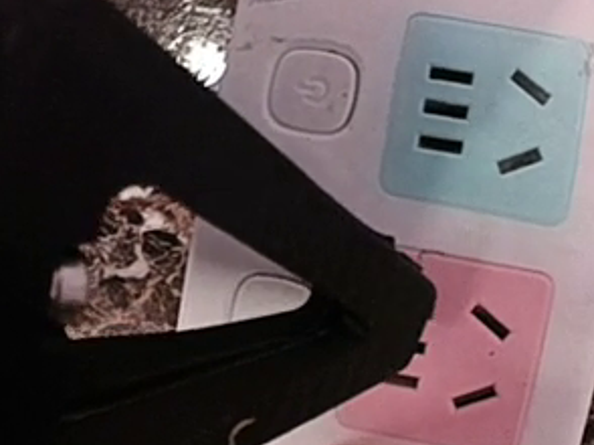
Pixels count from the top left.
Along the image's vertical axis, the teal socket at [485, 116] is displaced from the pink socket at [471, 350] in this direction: up.
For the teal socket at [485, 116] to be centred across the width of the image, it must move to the left.
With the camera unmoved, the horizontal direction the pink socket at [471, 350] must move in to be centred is left.
